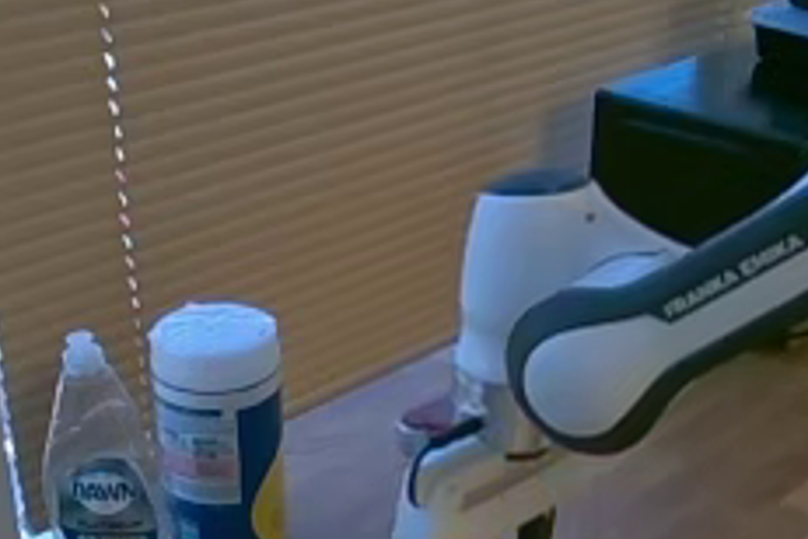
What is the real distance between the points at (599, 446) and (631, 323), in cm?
7.7
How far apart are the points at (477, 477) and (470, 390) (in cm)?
5.9
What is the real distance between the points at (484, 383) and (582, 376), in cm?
14.8
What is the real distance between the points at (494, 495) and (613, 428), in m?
0.181
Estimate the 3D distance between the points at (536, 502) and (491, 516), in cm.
5.2
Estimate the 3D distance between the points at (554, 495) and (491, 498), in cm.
7.8
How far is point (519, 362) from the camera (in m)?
0.820
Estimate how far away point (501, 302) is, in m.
0.903
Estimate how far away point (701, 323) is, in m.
0.763
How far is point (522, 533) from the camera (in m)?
1.062
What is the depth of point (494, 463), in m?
0.957
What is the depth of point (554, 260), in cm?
88.6
